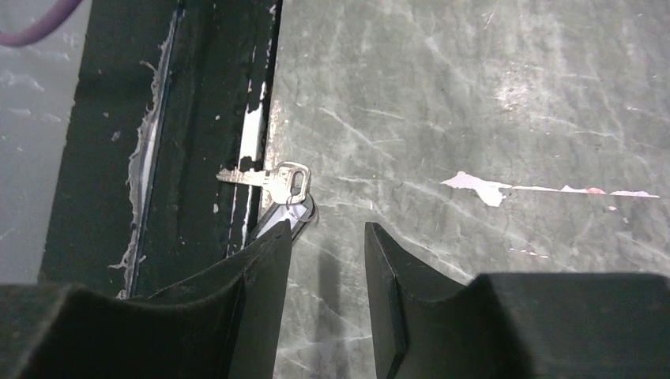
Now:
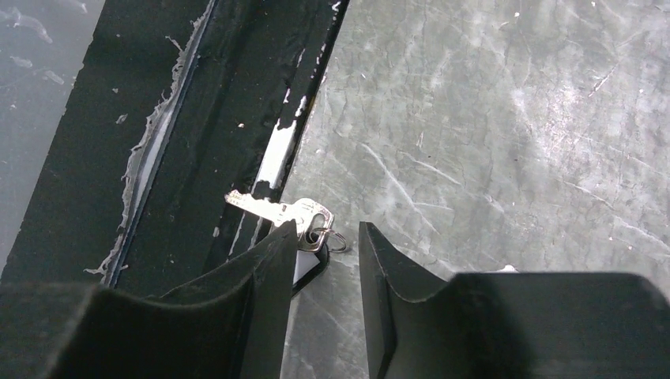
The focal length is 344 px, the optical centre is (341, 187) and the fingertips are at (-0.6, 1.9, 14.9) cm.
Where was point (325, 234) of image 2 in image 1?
[306, 186]
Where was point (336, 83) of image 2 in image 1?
[287, 66]
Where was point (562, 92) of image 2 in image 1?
[463, 31]
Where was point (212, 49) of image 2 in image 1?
[181, 64]
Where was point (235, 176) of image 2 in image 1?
[221, 159]
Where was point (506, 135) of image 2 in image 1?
[429, 72]
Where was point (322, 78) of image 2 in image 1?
[275, 66]
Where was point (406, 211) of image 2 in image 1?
[367, 150]
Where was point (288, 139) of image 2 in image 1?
[258, 119]
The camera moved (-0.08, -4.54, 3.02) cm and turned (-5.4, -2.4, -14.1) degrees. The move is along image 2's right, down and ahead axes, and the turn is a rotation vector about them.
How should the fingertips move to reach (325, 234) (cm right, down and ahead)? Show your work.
Match in image 1: (306, 186)
Lens distortion: small
Without the rotation = (306, 186) rotated by (5.4, 2.4, 14.1) degrees = (325, 147)
Disparity in y = 147 - 234 = -87 px
Pixels from centre = 147 - 187 = -40 px
Depth = (focal length · move down - pixels from centre · move ahead) / disparity = (344 · (-4.54) - (-40) · 3.02) / (-87) = (-1561.76 - (-120.8)) / (-87) = -1440.96 / (-87) = 16.6 cm
Right of the camera = (x - centre x) · depth / focal length = (325 - 341) · 16.6 / 344 = -0.8 cm
Down from the camera = (y - centre y) · depth / focal length = (234 - 187) · 16.6 / 344 = 2.3 cm
From the fingertips = (right, down, depth) - fingertips = (-0.8, 2.3, 16.6) - (-0.6, 1.9, 14.9) = (-0.2, 0.4, 1.7) cm
Between the fingers? maybe
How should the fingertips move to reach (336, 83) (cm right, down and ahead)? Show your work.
Match in image 1: (287, 66)
Lens distortion: small
Without the rotation = (287, 66) rotated by (5.4, 2.4, 14.1) degrees = (336, 21)
Disparity in y = 21 - 83 = -62 px
Pixels from centre = 21 - 187 = -166 px
Depth = (focal length · move down - pixels from centre · move ahead) / disparity = (344 · (-4.54) - (-166) · 3.02) / (-62) = (-1561.76 - (-501.32)) / (-62) = -1060.44 / (-62) = 17.1 cm
Right of the camera = (x - centre x) · depth / focal length = (336 - 341) · 17.1 / 344 = -0.2 cm
Down from the camera = (y - centre y) · depth / focal length = (83 - 187) · 17.1 / 344 = -5.2 cm
From the fingertips = (right, down, depth) - fingertips = (-0.2, -5.2, 17.1) - (-0.6, 1.9, 14.9) = (0.4, -7.1, 2.2) cm
Between the fingers? no
